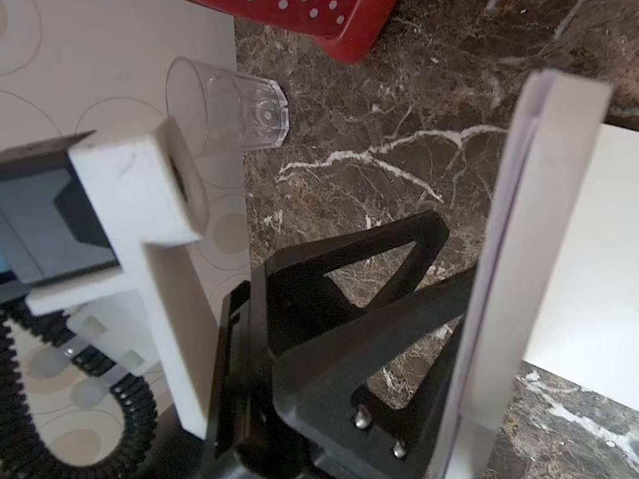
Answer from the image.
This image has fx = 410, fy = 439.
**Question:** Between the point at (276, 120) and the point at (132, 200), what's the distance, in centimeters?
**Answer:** They're about 34.8 centimeters apart.

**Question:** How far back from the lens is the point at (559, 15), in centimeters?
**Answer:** Looks like 22.8 centimeters.

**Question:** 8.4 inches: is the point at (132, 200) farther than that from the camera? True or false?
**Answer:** false

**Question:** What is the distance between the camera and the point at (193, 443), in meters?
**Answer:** 0.158 meters or so.

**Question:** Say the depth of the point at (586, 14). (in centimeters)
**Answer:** The depth is 21.7 centimeters.

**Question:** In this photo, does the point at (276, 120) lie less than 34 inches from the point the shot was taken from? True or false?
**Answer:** true

